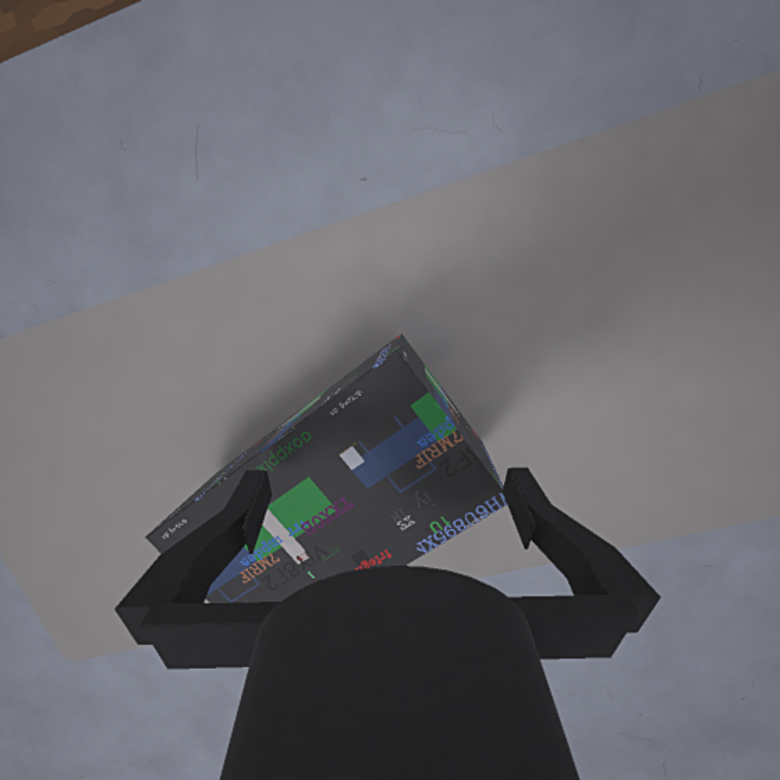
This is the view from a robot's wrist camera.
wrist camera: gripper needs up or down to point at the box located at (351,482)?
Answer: down
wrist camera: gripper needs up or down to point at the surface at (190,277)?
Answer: up
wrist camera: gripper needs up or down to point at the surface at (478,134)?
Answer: up
